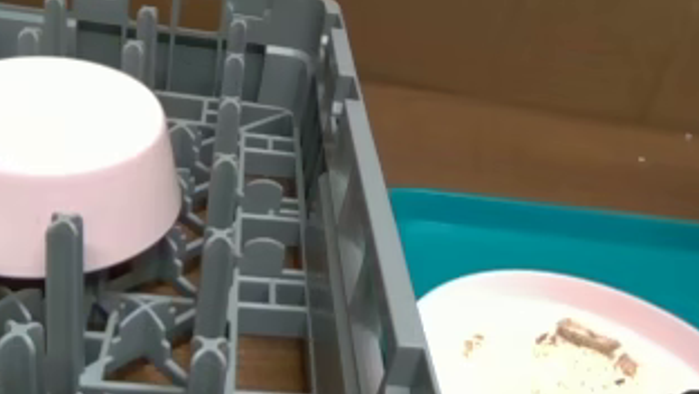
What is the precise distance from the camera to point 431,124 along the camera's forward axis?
22.72 inches

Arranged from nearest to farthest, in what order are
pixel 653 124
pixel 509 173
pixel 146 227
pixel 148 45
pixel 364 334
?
pixel 364 334, pixel 146 227, pixel 148 45, pixel 509 173, pixel 653 124

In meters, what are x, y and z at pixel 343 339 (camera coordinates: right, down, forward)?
(-0.002, 0.051, 0.264)

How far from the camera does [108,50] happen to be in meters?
0.47

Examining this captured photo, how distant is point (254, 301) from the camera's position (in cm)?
34.7

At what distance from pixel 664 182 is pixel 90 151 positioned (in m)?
0.45

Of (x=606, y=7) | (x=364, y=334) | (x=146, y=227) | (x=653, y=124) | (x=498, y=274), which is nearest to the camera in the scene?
(x=364, y=334)

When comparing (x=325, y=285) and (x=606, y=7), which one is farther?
(x=606, y=7)

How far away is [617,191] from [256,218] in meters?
0.29

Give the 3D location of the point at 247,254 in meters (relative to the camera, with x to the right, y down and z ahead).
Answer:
(-0.051, 0.028, 0.363)

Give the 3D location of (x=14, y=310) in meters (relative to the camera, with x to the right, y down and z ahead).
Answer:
(-0.129, 0.043, 0.276)

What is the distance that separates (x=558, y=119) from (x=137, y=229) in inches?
17.30

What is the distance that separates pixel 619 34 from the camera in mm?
613

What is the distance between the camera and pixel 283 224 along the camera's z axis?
39.3 centimetres

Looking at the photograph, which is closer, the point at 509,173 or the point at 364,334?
the point at 364,334

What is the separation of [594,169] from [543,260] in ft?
0.51

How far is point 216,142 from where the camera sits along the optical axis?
0.44 meters

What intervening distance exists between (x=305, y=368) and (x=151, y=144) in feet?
0.40

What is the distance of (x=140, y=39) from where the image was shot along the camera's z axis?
1.525ft

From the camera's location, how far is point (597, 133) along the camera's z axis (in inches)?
24.64

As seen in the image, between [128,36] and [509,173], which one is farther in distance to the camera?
[509,173]

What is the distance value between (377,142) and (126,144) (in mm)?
269

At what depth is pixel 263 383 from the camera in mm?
323
